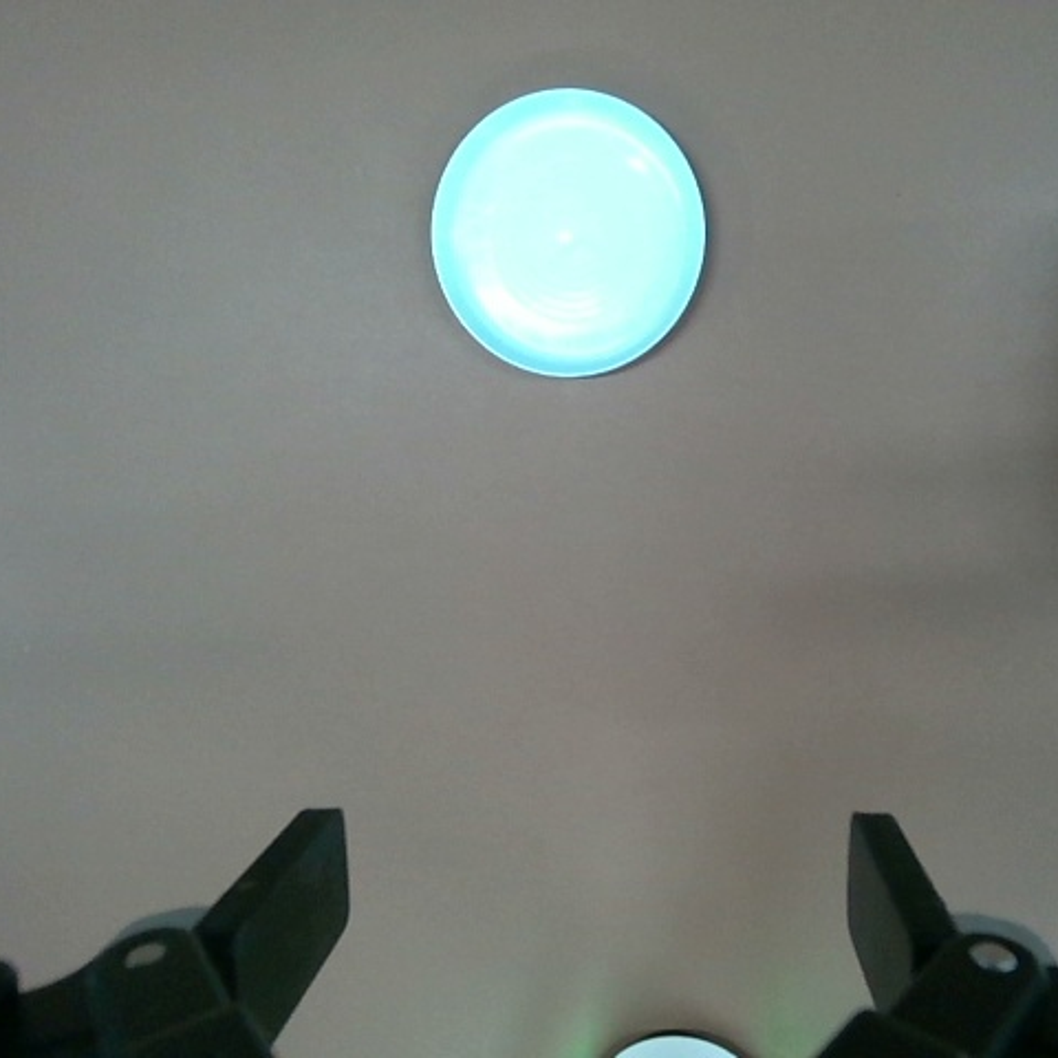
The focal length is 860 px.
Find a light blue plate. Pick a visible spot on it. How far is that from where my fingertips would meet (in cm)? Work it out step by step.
Where the fingertips would meet: at (596, 861), depth: about 16.4 cm
Light blue plate: at (567, 208), depth: about 57.8 cm
Ahead = object depth - fingertip depth = 57.8 - 16.4 = 41.4 cm
Right of the fingertips: about -4.6 cm
Down from the fingertips: about -28.6 cm
Distance = sqrt(ahead^2 + right^2 + down^2) = sqrt(41.4^2 + (-4.6)^2 + (-28.6)^2) = 50.5 cm
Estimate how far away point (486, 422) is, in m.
0.61
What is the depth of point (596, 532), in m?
0.62
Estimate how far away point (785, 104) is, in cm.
56.2
